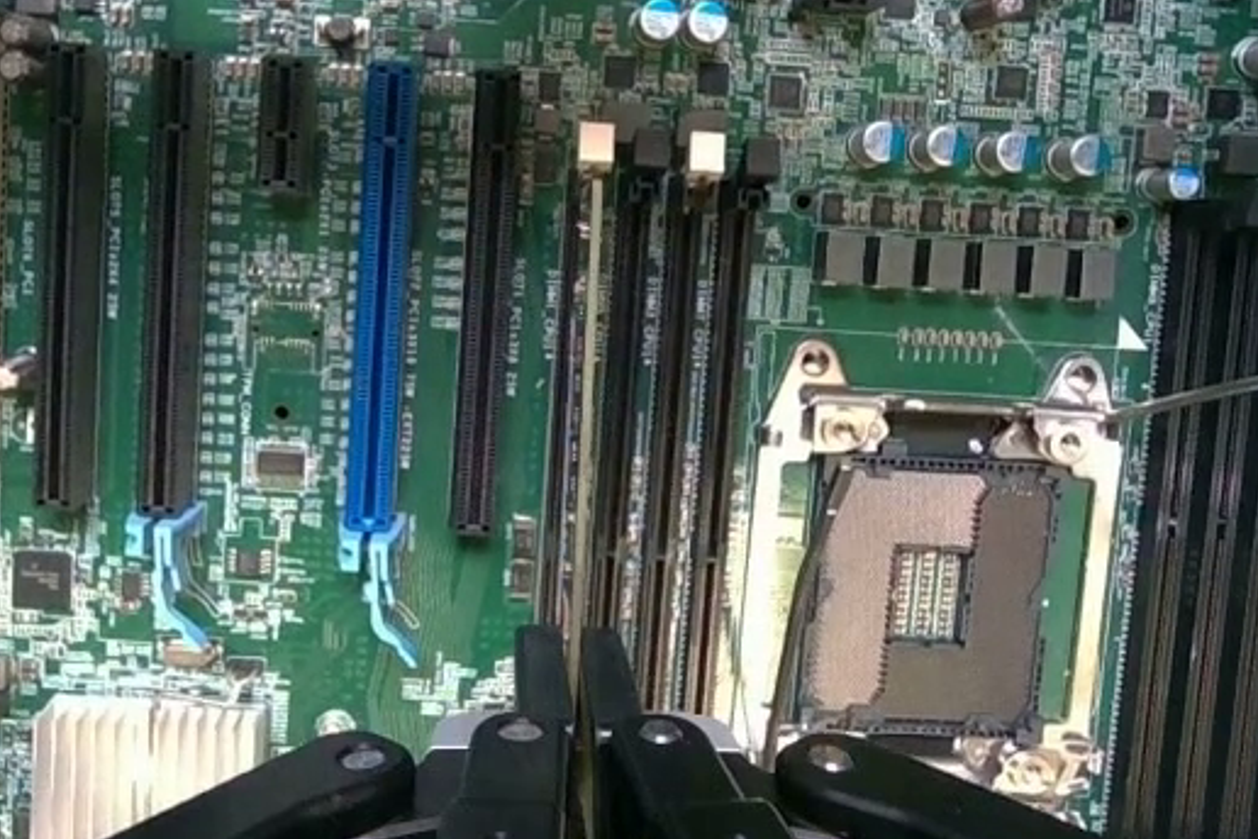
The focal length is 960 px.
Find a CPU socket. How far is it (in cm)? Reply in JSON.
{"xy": [937, 576], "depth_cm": 19.8}
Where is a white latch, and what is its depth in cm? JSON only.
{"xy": [600, 147], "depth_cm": 17.4}
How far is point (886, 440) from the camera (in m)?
0.20
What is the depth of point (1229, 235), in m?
0.19
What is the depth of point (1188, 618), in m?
0.20
